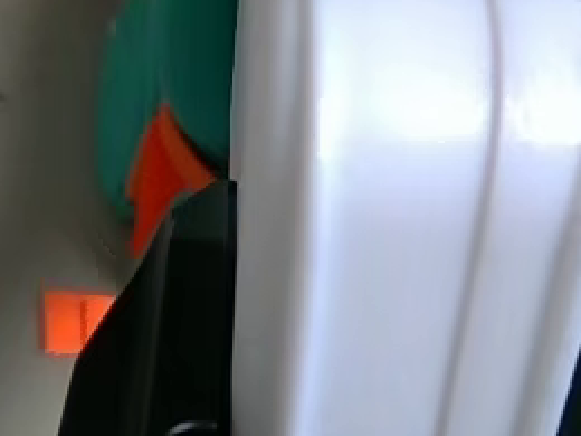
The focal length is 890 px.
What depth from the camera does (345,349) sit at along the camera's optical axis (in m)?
0.071

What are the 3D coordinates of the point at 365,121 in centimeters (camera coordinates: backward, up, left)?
(-6.5, 0.7, -0.5)

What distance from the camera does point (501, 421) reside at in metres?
0.076

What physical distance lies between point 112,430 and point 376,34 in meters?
0.044

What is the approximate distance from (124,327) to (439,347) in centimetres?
3.8

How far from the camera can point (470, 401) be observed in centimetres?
7.5

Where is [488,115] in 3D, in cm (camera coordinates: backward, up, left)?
(-6.6, 0.8, -1.5)

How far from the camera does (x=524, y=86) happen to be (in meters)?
0.067

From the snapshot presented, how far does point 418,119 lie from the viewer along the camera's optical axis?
0.214ft

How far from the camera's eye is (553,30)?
0.227ft

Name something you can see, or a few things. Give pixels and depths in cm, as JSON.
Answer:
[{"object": "pencil case", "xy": [418, 213], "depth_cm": 6.7}]

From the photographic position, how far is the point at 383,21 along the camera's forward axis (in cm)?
6.7

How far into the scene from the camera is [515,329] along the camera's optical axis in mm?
73
